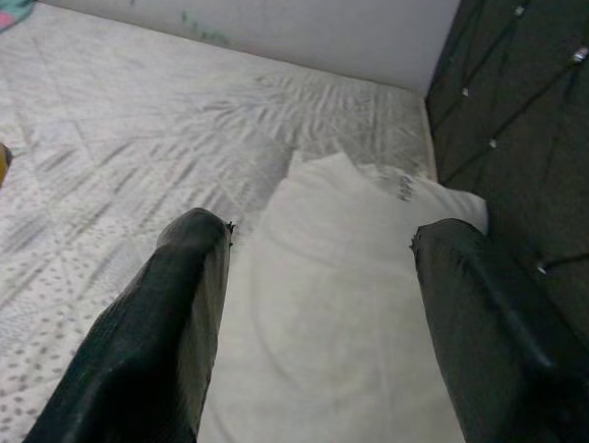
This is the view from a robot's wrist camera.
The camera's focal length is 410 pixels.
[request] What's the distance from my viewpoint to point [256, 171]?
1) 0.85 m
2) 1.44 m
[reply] 1
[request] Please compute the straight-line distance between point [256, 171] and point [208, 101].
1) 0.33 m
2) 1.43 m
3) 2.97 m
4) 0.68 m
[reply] 1
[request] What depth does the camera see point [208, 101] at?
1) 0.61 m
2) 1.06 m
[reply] 2
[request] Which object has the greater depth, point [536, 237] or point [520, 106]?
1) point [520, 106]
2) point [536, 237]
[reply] 1
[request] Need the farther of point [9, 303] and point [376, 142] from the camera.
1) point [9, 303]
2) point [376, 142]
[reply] 2
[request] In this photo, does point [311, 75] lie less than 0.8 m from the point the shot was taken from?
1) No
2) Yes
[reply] 1
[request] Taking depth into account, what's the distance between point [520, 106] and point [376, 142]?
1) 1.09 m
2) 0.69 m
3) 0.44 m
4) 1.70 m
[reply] 3
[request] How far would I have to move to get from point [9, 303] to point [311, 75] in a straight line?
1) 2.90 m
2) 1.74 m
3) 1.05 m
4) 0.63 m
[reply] 3
